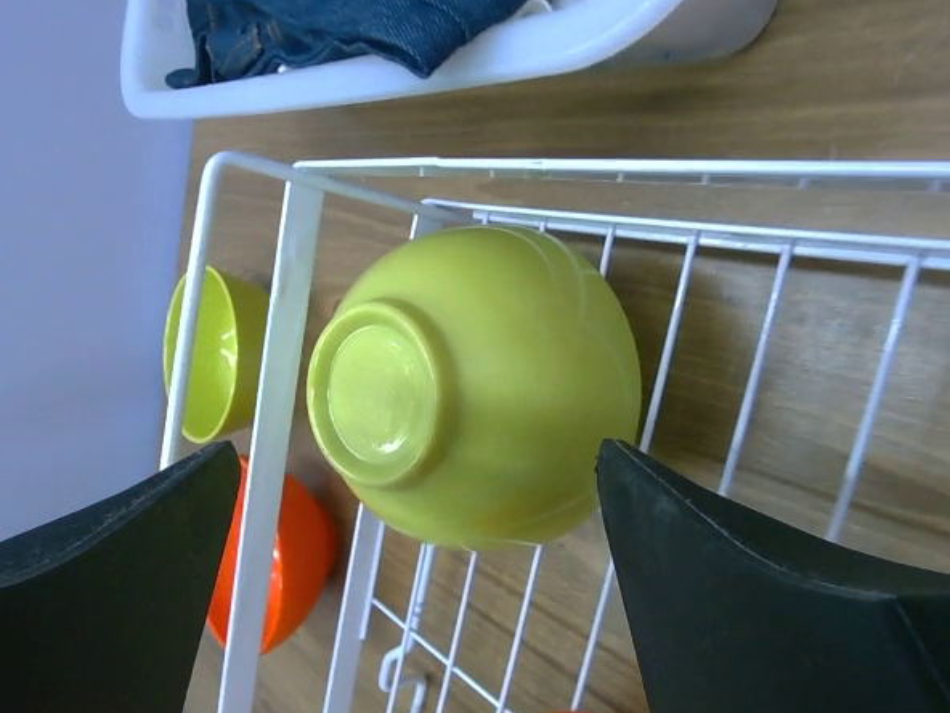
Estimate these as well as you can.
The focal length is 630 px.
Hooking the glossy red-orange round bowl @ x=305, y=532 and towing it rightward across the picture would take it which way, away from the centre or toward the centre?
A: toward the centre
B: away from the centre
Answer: A
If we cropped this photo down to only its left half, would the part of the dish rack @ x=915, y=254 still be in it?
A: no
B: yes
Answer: A
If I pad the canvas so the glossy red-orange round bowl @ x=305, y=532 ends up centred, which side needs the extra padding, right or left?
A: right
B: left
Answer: B
